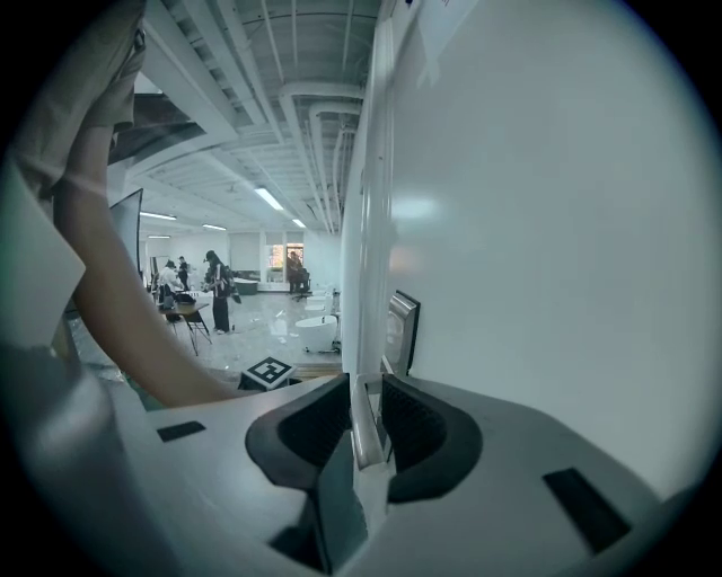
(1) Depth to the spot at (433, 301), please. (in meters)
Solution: 0.148
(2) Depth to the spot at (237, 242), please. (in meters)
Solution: 3.571
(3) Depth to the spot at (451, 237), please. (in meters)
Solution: 0.121
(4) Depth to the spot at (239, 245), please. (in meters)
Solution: 3.600
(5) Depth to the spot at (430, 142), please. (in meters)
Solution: 0.133
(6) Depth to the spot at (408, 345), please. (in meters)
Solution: 0.185
